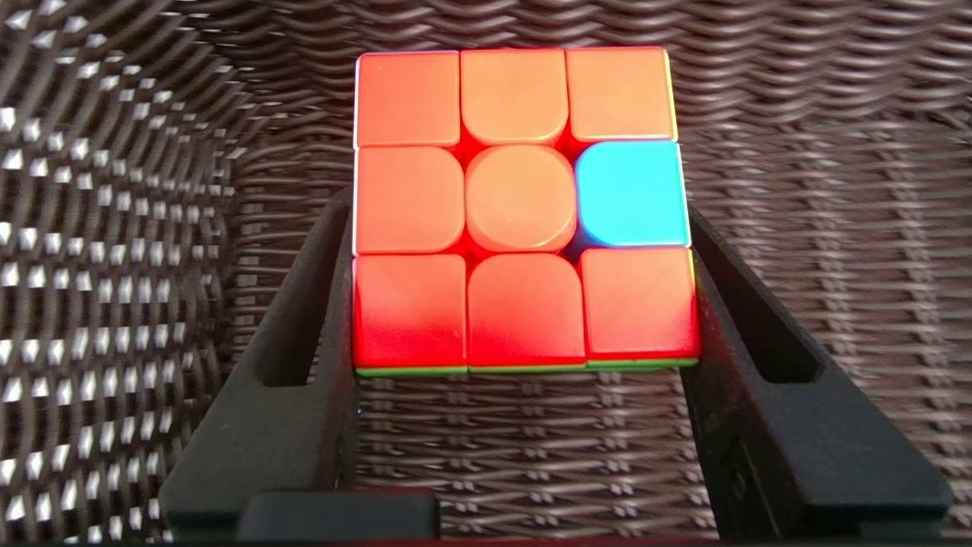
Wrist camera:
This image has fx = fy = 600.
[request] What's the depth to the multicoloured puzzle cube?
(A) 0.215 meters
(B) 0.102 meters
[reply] B
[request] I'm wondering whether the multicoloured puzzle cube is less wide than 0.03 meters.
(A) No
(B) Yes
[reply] A
